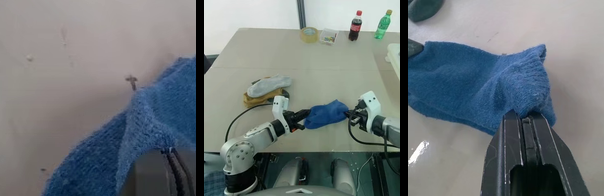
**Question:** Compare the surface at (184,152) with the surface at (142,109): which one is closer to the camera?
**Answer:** surface at (184,152)

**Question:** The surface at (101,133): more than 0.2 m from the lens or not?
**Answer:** no

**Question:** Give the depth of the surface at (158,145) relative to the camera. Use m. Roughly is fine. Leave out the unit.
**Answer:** 0.11

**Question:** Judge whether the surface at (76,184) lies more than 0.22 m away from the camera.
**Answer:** no

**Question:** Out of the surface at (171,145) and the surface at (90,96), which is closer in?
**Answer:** surface at (171,145)

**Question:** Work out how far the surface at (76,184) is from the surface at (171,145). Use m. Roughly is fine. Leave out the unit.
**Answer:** 0.03

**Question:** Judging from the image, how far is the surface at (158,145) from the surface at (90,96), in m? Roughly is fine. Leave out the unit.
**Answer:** 0.06

